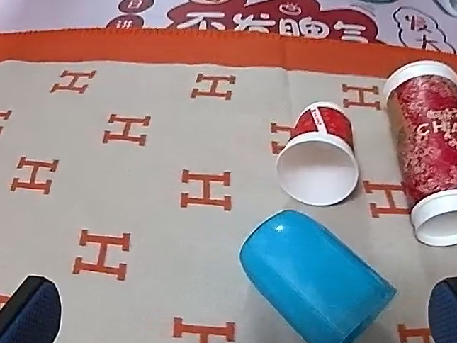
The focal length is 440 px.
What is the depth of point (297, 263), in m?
0.275
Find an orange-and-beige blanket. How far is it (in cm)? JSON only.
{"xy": [100, 173], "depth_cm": 38.7}
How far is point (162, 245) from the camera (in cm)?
33.8
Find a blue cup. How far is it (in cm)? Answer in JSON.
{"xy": [317, 290], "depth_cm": 26.2}
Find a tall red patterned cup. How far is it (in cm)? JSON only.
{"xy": [438, 152], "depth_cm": 33.0}
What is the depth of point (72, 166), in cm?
39.1
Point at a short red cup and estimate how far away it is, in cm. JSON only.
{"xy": [319, 155], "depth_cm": 34.1}
